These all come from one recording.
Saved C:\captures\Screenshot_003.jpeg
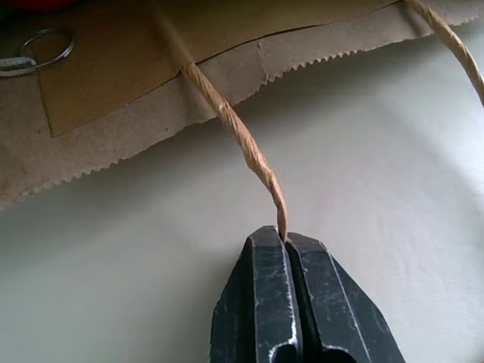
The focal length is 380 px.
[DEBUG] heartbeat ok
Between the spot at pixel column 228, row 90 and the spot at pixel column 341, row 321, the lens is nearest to the spot at pixel column 341, row 321.
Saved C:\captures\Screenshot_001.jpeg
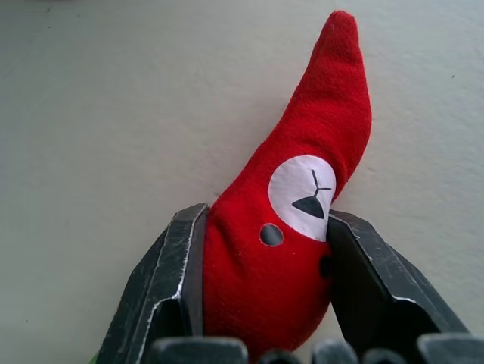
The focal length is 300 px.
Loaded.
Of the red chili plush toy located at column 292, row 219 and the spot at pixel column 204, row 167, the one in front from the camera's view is the red chili plush toy located at column 292, row 219.
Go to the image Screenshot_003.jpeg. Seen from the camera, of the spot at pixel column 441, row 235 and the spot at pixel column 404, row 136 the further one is the spot at pixel column 404, row 136.
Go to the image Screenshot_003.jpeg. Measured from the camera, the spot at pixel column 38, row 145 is 10.2 cm away.
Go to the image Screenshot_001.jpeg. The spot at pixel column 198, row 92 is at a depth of 12.8 cm.
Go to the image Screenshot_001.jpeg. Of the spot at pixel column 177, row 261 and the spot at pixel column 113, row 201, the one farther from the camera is the spot at pixel column 113, row 201.
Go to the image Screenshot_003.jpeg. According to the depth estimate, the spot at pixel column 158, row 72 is 11.2 cm from the camera.
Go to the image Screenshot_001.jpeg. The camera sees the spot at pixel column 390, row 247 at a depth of 7.0 cm.
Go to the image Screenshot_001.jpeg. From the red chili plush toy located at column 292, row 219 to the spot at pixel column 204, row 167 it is 5.2 cm.
